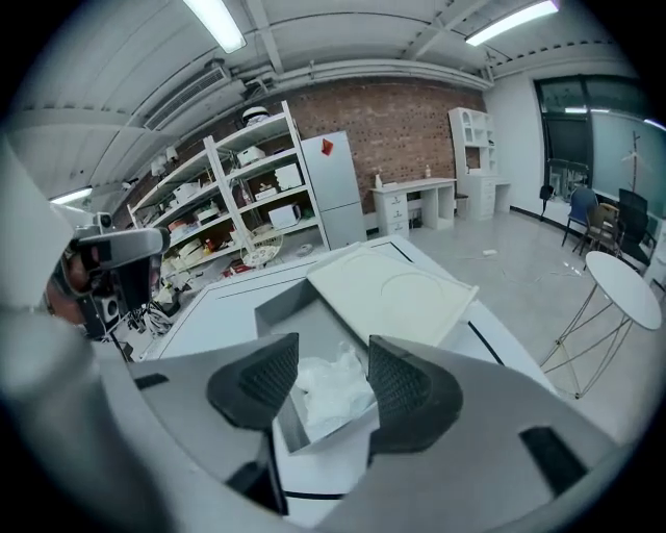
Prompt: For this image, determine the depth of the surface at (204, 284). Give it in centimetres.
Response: Relative to the camera, the surface at (204, 284) sits at a depth of 204.5cm.

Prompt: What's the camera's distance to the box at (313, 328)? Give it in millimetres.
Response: The distance between the lens and the box at (313, 328) is 274mm.

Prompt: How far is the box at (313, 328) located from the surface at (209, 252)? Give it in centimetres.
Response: The real-world distance between the box at (313, 328) and the surface at (209, 252) is approximately 253.9cm.

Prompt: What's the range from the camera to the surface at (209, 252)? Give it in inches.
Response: From the viewpoint of this photo, the surface at (209, 252) is 79.4in away.

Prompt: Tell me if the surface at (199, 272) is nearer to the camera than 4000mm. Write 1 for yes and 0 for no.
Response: 1

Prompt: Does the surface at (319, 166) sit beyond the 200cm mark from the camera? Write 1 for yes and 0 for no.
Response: 0

